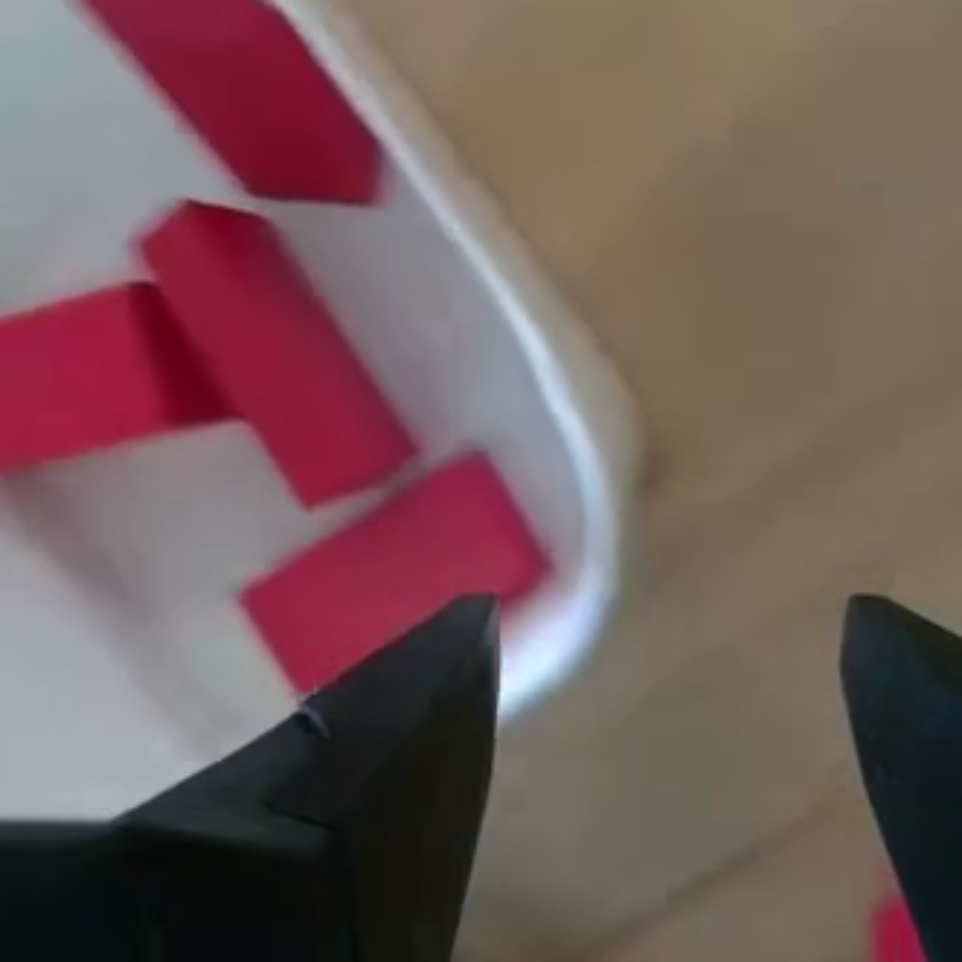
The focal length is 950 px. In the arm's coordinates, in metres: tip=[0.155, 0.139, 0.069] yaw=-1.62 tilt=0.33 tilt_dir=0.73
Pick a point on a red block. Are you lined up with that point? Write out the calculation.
Red block: at (222, 53)
Going straight down, the gripper lands at: (748, 523)
Gap right in the picture ≈ -0.085 m
Gap up in the picture ≈ 0.084 m
Picture right, in the arm's axes = (cos(yaw), sin(yaw)) = (cos(-1.62), sin(-1.62)) = (-0.049, -0.999)
Picture up, in the arm's axes = (-sin(yaw), cos(yaw)) = (0.999, -0.049)
Move = gap right × picture right + gap up × picture up = -0.085 × (-0.049, -0.999) + 0.084 × (0.999, -0.049) = (0.088, 0.081) m
New position = tip + move = (0.155, 0.139) + (0.088, 0.081) = (0.243, 0.220) m
Distance to move = √(0.088² + 0.081²) = 0.120 m
Lined up (within 0.02 m)? 0.120 ≥ 0.02, so no
